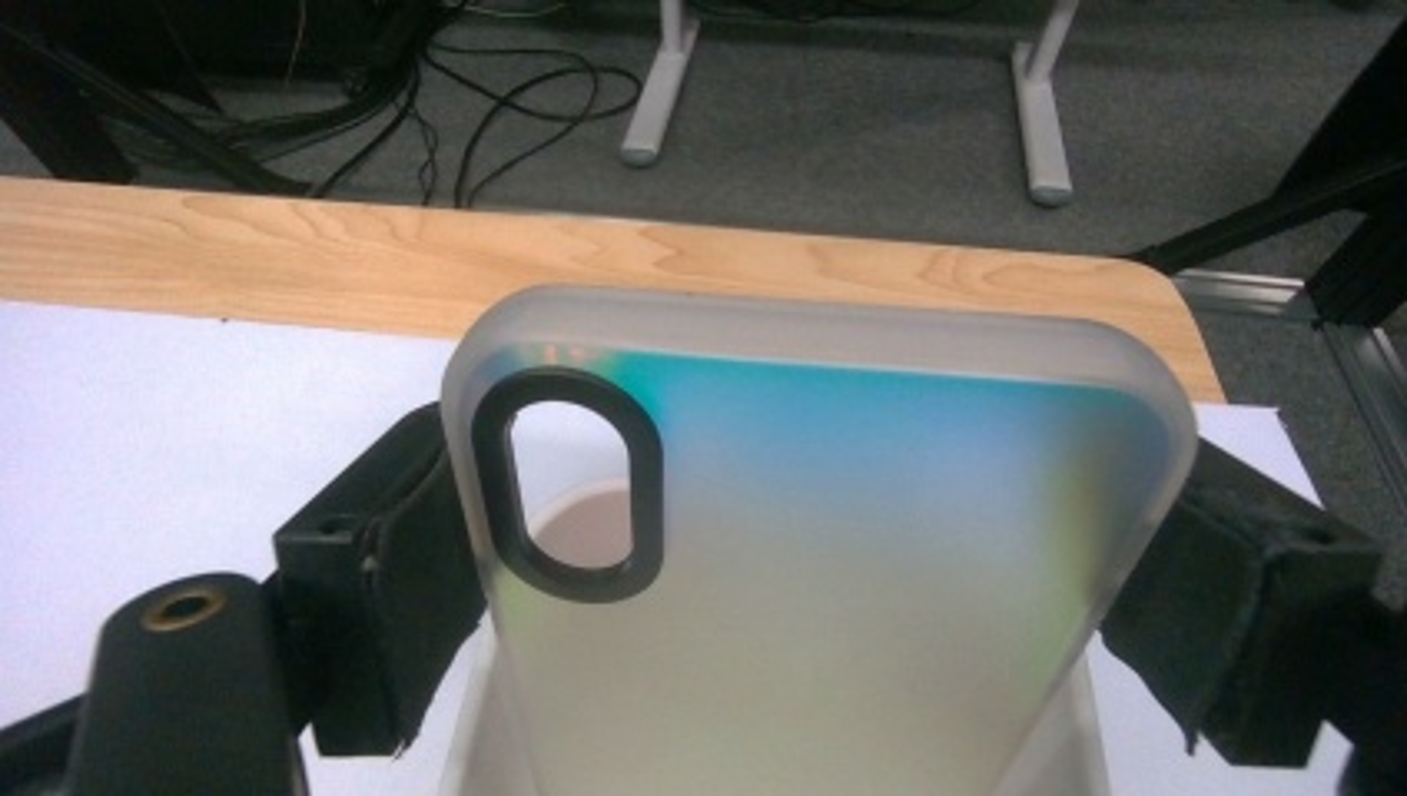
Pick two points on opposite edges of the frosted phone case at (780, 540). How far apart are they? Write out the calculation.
Actual size ≈ 6.6 cm
Endpoints: (472, 540), (1149, 540)
Size in the image = 1149 − 472 = 677 px
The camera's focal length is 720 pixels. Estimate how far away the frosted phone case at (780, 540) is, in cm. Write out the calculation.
Distance = focal length × actual size ÷ size in the image = 720 × 6.6 ÷ 677 = 7.0 cm
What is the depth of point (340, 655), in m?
0.068
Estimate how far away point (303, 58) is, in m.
1.352
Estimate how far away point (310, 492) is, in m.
0.243
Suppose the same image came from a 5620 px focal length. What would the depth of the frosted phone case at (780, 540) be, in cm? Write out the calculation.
Distance = focal length × actual size ÷ size in the image = 5620 × 6.6 ÷ 677 = 54.8 cm
